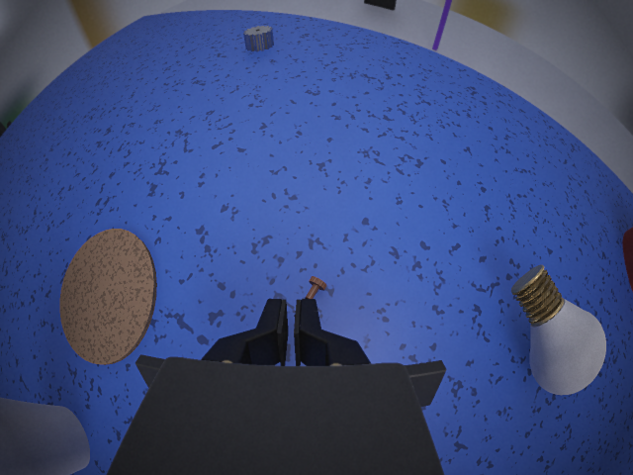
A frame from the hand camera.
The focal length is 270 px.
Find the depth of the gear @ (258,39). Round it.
Close to 25 cm.

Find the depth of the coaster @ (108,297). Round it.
Close to 13 cm.

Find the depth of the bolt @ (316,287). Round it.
Close to 14 cm.

